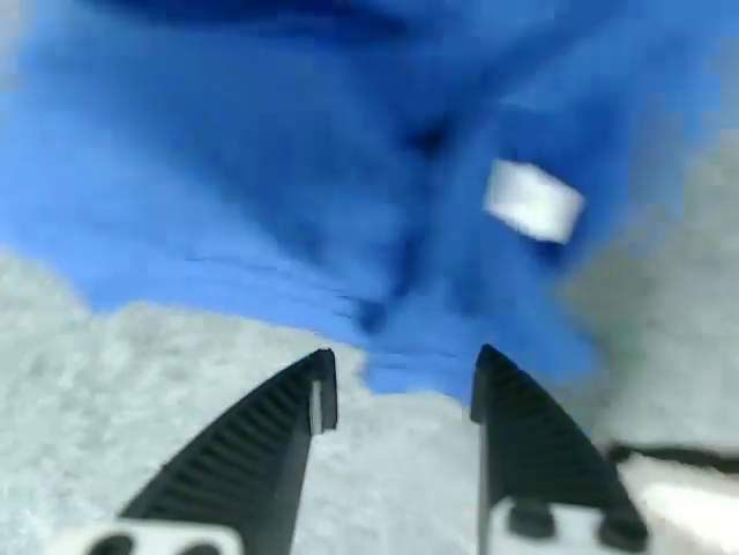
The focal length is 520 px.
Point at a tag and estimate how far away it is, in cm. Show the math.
Location: (531, 200)
Edge pixels: (518, 231), (544, 172)
Size in the image = √((544 - 518)² + (231 - 172)²) = 64 px
Actual size ≈ 1.9 cm
Distance from the camera = focal length · actual size / size in the image = 520 · 1.9 / 64 = 15.4 cm
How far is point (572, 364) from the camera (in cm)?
18.6
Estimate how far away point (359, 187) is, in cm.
15.9
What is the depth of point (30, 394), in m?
0.190
